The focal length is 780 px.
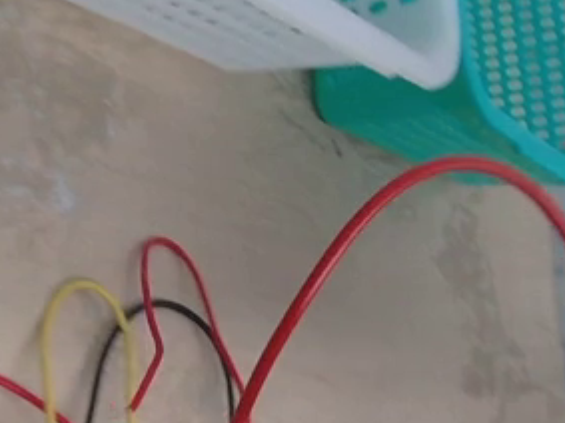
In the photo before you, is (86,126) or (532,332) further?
(532,332)

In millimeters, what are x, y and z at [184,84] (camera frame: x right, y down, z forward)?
(-47, -60, 374)

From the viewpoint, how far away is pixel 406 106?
0.421m

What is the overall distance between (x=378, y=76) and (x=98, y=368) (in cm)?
22.4

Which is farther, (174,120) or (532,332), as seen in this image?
(532,332)

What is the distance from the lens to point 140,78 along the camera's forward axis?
0.349 m

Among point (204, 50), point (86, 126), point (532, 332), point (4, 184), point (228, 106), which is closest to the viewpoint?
point (4, 184)

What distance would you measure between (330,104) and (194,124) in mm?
109

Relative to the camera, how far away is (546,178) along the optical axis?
1.584ft

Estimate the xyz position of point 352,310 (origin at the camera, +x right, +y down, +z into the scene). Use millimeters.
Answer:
(39, 57, 457)

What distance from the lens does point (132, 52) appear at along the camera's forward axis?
0.349 m

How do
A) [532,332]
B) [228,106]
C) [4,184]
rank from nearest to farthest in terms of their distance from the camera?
[4,184] → [228,106] → [532,332]

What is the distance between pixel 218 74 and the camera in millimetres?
398

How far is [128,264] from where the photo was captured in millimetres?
319

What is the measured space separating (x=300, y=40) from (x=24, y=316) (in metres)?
0.156

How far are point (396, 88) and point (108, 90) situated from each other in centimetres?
16.0

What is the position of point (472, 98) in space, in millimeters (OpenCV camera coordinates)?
(86, -51, 378)

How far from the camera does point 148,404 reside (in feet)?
1.025

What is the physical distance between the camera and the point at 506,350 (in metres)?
0.628

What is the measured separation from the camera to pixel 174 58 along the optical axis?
372 millimetres

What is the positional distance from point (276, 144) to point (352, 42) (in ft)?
0.460

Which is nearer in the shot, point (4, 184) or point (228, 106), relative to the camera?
point (4, 184)

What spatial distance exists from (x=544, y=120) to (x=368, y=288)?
0.217m
